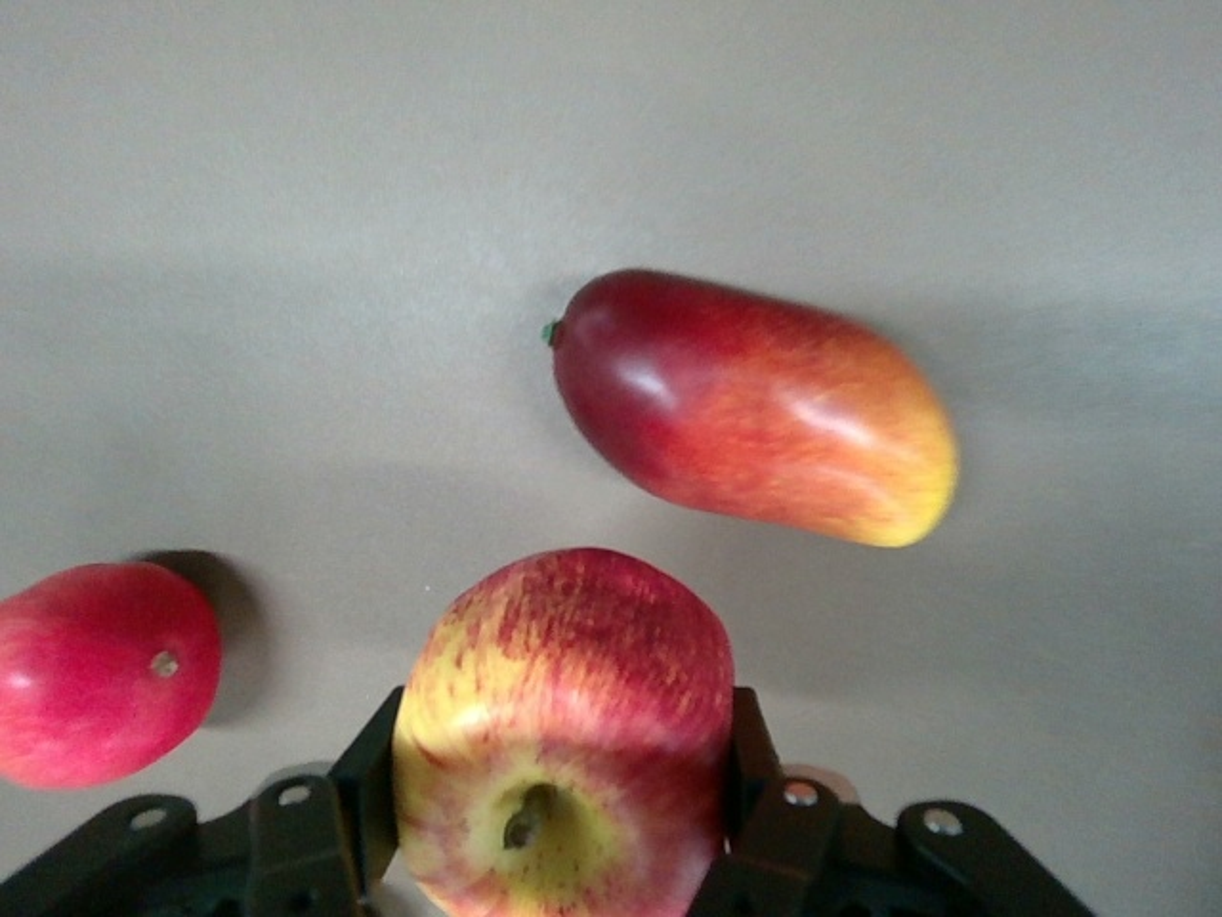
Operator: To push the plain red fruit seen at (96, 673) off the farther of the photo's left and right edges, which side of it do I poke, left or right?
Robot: left
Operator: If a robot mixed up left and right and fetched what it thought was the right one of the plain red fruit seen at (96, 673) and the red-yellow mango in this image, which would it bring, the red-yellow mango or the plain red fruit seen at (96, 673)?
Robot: the plain red fruit
